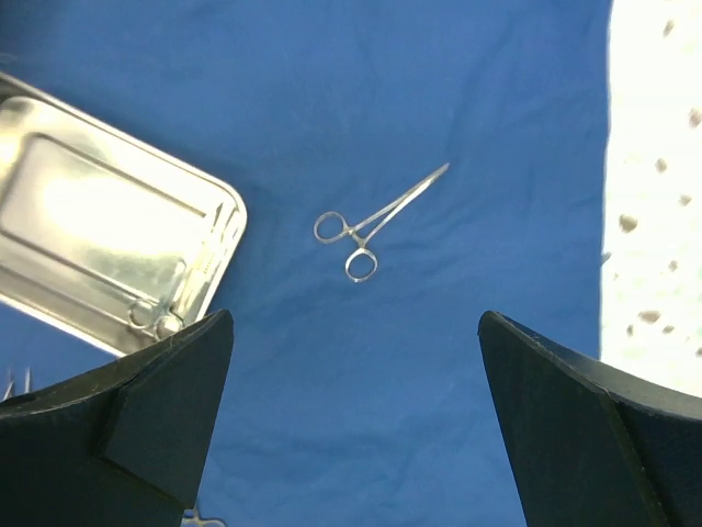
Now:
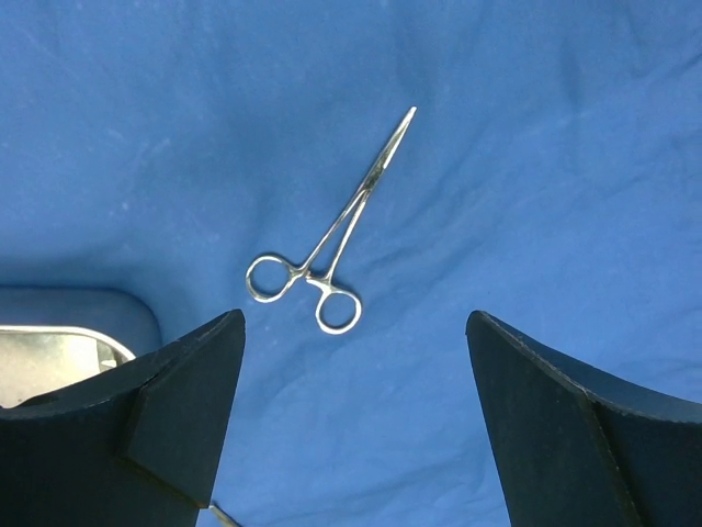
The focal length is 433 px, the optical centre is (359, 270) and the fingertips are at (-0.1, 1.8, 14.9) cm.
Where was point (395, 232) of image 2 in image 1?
[413, 230]
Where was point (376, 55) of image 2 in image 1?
[438, 131]
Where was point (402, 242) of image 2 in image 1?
[415, 238]
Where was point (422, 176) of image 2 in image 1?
[442, 203]
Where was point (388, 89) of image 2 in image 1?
[438, 150]
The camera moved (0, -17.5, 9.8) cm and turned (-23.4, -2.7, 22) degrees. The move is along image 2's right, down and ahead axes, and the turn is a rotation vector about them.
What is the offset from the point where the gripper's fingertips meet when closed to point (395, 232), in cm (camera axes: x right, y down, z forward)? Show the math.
Same point in image 1: (413, 230)
Lens distortion: small
With the camera's turn undone = (413, 230) rotated by (23.4, 2.7, -22) degrees = (384, 11)
Parallax in y = 11 - 232 = -221 px
Pixels from centre = 11 - 270 = -259 px
Depth = (focal length × move down - pixels from centre × move ahead) / parallax = (433 × (-17.5) - (-259) × 9.8) / (-221) = (-7577.5 - (-2538.2)) / (-221) = -5039.3 / (-221) = 22.8 cm
Right of the camera = (x - centre x) × depth / focal length = (395 - 359) × 22.8 / 433 = 1.9 cm
Down from the camera = (y - centre y) × depth / focal length = (232 - 270) × 22.8 / 433 = -2.0 cm
From the fingertips = (right, down, depth) - fingertips = (1.9, -2.0, 22.8) - (-0.1, 1.8, 14.9) = (2.0, -3.8, 7.9) cm
Between the fingers? no
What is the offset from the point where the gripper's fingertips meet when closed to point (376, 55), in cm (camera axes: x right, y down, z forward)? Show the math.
Same point in image 1: (438, 131)
Lens distortion: small
With the camera's turn undone = (438, 131) rotated by (23.4, 2.7, -22) degrees = (369, -140)
Parallax in y = -140 - 55 = -195 px
Pixels from centre = -140 - 270 = -410 px
Depth = (focal length × move down - pixels from centre × move ahead) / parallax = (433 × (-17.5) - (-410) × 9.8) / (-195) = (-7577.5 - (-4018)) / (-195) = -3559.5 / (-195) = 18.3 cm
Right of the camera = (x - centre x) × depth / focal length = (376 - 359) × 18.3 / 433 = 0.7 cm
Down from the camera = (y - centre y) × depth / focal length = (55 - 270) × 18.3 / 433 = -9.1 cm
From the fingertips = (right, down, depth) - fingertips = (0.7, -9.1, 18.3) - (-0.1, 1.8, 14.9) = (0.8, -10.9, 3.4) cm
Between the fingers? no
